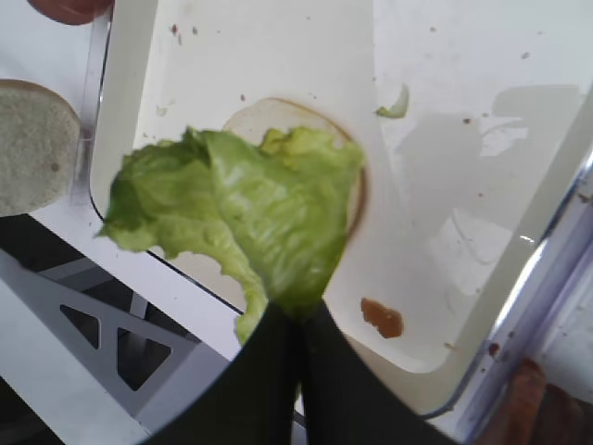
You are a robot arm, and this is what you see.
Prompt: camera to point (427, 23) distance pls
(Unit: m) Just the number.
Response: 0.207

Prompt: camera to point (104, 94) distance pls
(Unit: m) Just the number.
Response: 0.281

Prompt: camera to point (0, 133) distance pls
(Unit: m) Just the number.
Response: 0.275

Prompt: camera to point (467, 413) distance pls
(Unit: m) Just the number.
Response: 0.233

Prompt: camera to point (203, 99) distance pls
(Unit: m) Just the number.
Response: 0.274

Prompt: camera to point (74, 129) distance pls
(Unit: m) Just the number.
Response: 0.312

